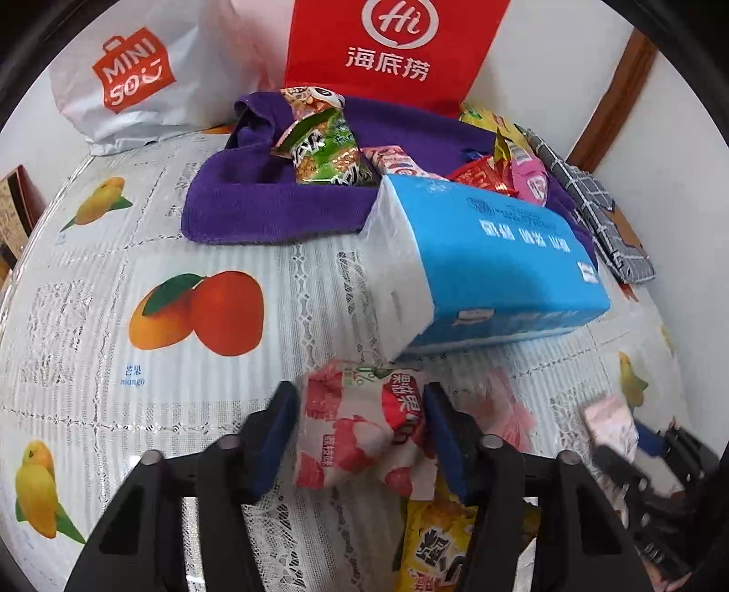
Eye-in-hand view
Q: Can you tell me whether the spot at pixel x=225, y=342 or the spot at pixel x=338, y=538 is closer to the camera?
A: The spot at pixel x=338, y=538, it seems.
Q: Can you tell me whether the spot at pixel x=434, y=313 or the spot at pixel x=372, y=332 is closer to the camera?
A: The spot at pixel x=434, y=313, it seems.
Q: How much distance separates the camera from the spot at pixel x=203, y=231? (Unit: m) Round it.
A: Roughly 0.14 meters from the viewpoint.
